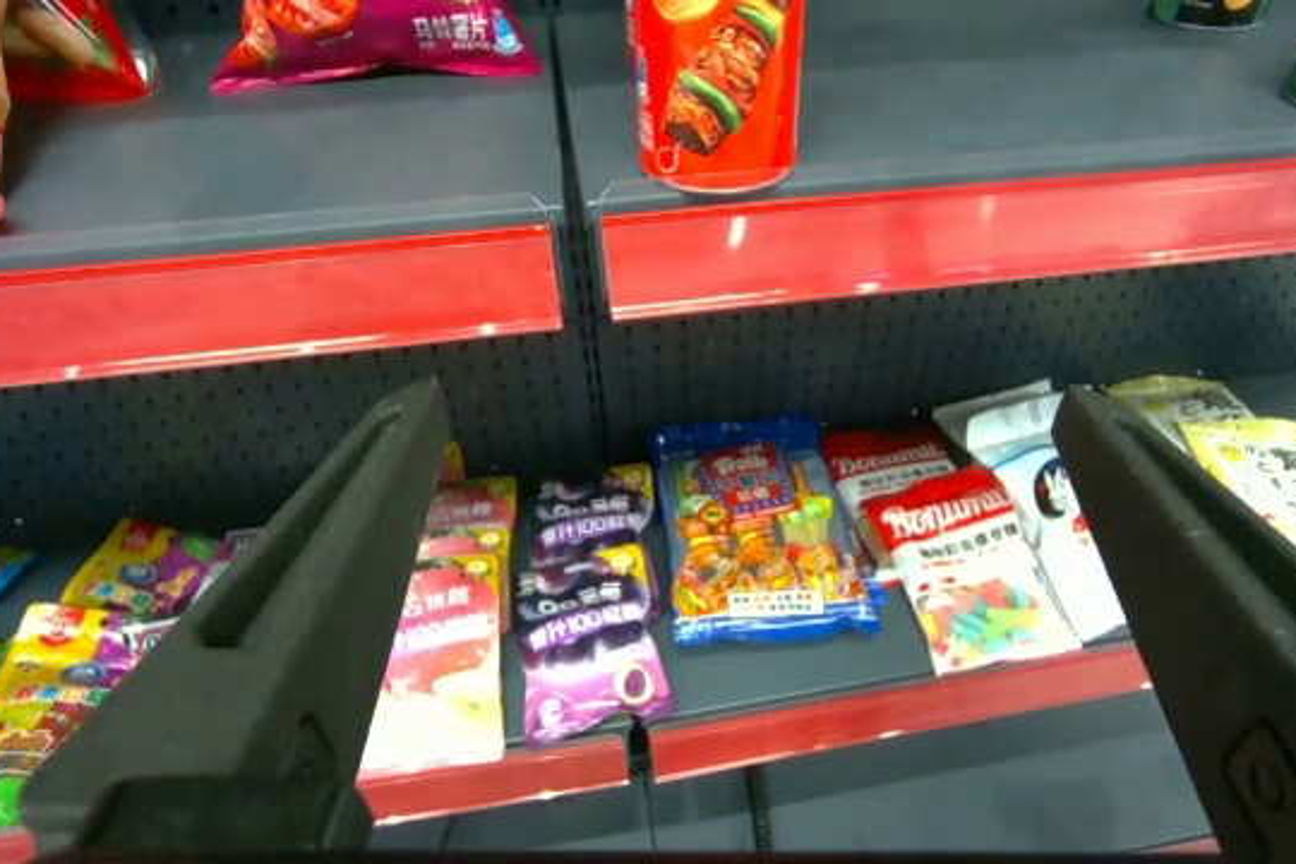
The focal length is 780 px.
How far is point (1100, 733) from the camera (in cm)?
101.1
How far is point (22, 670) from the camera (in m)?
0.633
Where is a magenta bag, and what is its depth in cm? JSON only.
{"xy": [310, 39], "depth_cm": 39.4}
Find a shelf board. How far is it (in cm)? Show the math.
Location: (291, 219)
Opposite edges: (5, 218), (559, 162)
Size in pixels = sqrt((559 - 5)^2 + (218 - 162)^2) = 557 px
Actual size: about 21.3 cm
Depth = focal length * actual size / size in pixels = 780 * 21.3 / 557 = 29.8 cm
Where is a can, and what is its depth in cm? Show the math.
Location: (716, 46)
Opposite edges: (639, 97), (798, 97)
Size in pixels = 798 - 639 = 159 px
Actual size: about 5.9 cm
Depth = focal length * actual size / size in pixels = 780 * 5.9 / 159 = 28.9 cm
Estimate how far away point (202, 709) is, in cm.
7.2
